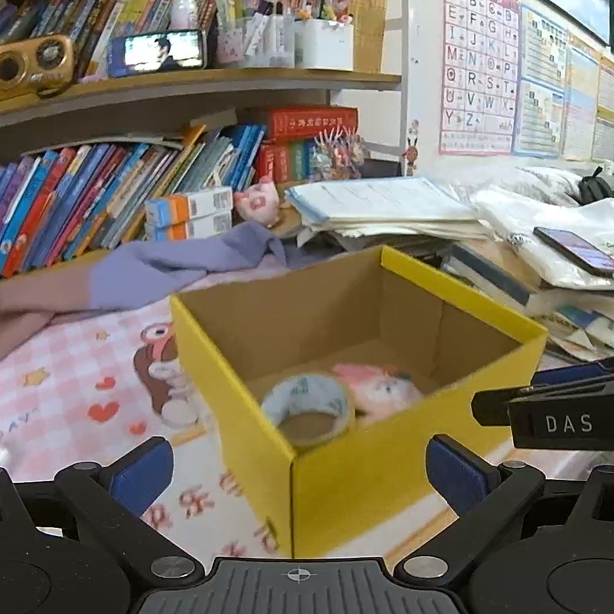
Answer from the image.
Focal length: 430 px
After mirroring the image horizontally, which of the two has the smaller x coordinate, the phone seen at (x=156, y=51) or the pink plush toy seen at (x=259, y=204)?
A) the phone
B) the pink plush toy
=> B)
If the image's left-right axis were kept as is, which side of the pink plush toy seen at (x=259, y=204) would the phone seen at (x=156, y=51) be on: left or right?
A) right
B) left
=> B)
